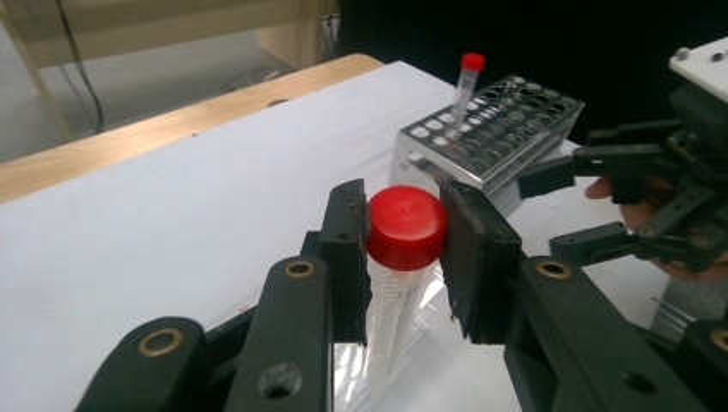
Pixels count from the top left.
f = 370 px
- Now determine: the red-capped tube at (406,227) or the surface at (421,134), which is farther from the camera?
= surface at (421,134)
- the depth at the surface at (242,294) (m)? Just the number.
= 0.31
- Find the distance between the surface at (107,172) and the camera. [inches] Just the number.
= 16
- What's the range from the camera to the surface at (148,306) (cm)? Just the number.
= 30
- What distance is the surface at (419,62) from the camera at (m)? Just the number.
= 1.30
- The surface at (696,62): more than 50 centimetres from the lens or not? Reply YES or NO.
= NO.
